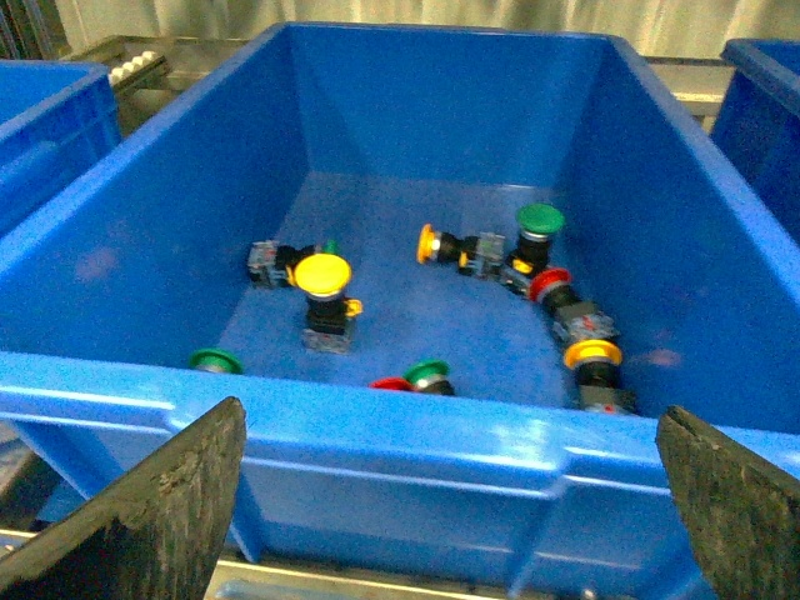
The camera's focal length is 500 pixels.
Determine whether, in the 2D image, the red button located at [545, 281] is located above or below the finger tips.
above
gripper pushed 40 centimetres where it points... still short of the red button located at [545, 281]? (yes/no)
no
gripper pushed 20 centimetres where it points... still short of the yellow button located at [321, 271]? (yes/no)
yes
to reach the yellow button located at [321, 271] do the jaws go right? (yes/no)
no
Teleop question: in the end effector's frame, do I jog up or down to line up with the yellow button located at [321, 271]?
down
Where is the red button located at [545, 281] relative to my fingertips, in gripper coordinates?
right 11.3 centimetres, down 12.0 centimetres, forward 29.3 centimetres
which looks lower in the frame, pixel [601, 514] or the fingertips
pixel [601, 514]
